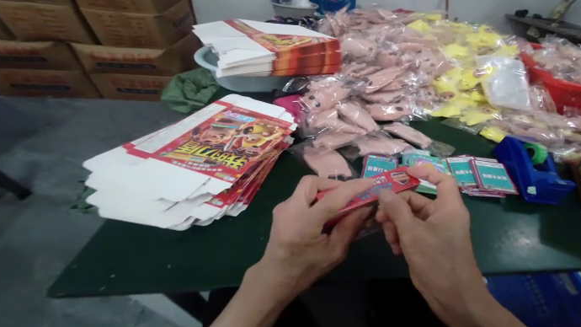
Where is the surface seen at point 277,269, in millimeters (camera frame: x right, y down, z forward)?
(-5, 101, 244)

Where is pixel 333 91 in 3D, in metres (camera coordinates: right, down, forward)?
(0.082, -0.188, 0.505)

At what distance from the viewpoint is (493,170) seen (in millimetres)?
427

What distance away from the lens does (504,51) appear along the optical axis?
1.973ft

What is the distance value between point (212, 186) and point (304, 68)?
0.366 meters

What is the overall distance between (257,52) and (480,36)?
759 millimetres

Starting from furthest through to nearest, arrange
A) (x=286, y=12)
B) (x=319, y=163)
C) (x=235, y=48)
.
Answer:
(x=286, y=12) > (x=235, y=48) > (x=319, y=163)

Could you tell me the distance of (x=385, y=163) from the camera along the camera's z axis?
437 millimetres

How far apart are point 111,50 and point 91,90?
2.221 feet

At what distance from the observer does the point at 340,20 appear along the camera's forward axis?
828 millimetres

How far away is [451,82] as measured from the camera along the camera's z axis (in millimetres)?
561

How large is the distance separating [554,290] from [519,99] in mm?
843

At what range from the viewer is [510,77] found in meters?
0.514

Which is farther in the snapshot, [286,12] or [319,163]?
[286,12]

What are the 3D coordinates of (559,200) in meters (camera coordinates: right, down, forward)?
(0.431, 0.088, 0.380)

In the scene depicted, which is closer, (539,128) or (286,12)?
(539,128)

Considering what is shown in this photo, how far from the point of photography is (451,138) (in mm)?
552

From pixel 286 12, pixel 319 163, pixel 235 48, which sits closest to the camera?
pixel 319 163

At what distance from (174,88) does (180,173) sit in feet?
4.568

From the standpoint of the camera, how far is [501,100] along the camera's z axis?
51.3 cm

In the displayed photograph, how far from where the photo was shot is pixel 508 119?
521 millimetres

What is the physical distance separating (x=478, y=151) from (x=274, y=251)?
50.6 cm

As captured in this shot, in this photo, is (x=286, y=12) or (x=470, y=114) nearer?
(x=470, y=114)
